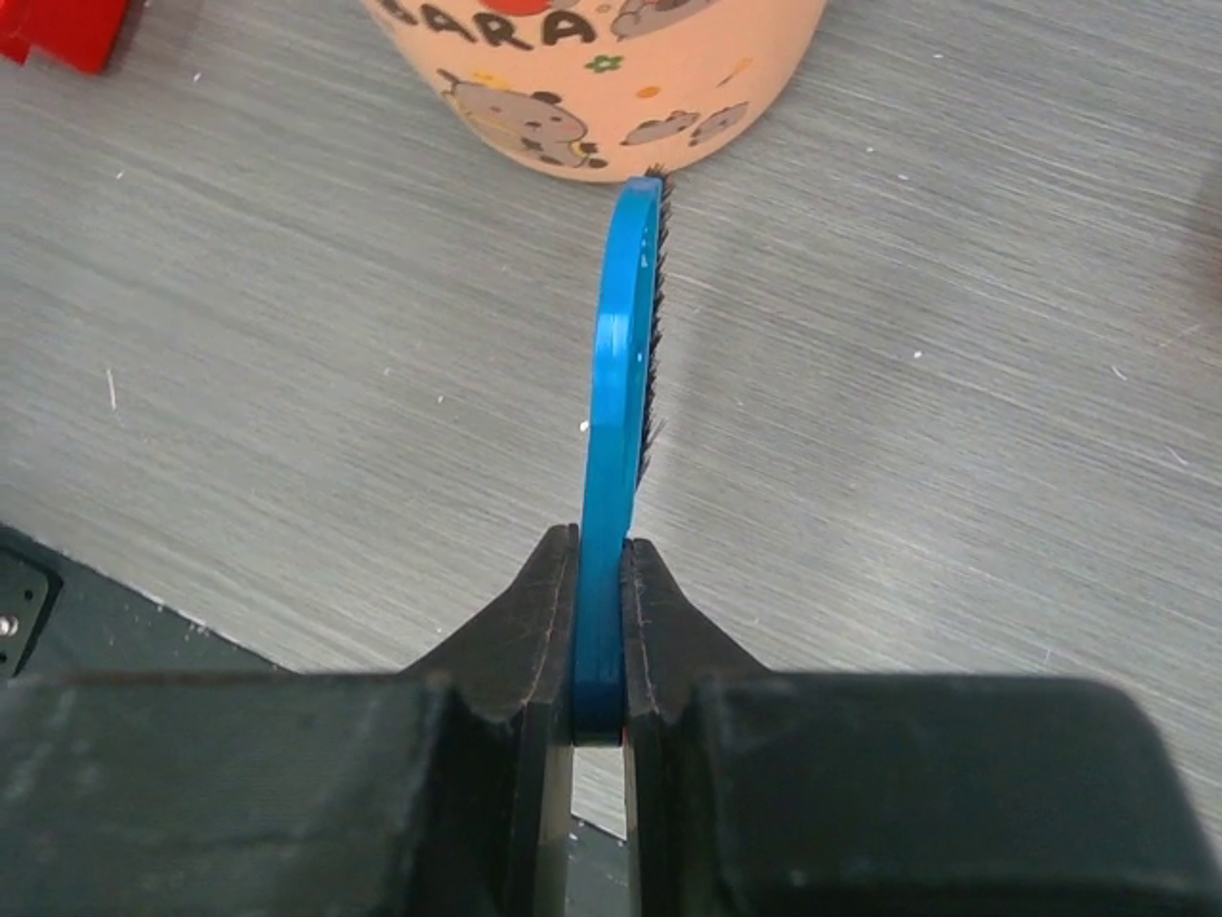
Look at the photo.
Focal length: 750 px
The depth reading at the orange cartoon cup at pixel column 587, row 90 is 268 millimetres.
